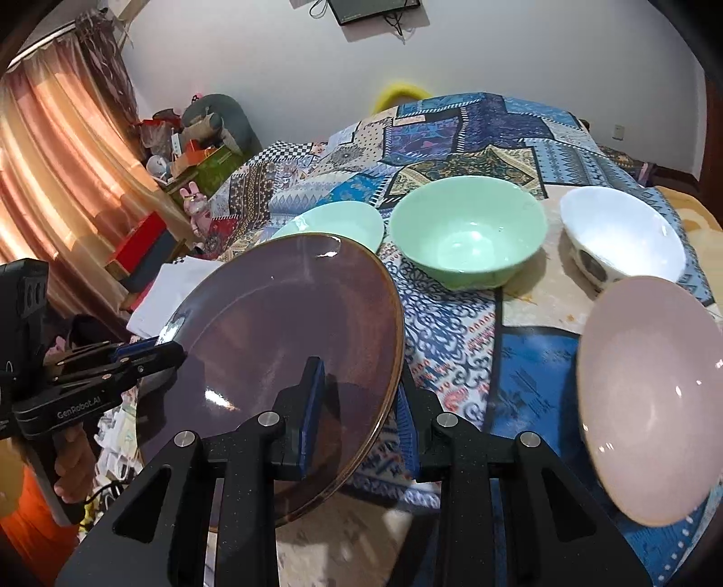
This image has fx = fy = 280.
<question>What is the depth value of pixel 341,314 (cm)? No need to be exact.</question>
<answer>It's about 15 cm away.</answer>
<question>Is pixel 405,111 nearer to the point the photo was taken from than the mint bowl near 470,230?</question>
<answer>nope</answer>
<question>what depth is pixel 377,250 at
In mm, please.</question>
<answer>About 300 mm.</answer>
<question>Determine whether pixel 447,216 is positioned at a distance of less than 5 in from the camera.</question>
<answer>nope</answer>
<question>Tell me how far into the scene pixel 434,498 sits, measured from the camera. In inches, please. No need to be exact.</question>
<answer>5 in or so.</answer>
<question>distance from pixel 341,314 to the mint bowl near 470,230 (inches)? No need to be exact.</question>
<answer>Around 7 in, point to point.</answer>
